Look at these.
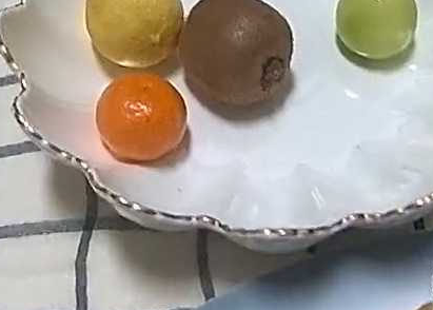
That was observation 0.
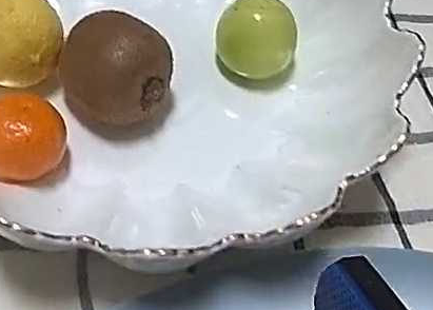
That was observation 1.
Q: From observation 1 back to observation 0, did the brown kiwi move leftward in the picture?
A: no
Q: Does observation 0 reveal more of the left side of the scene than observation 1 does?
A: yes
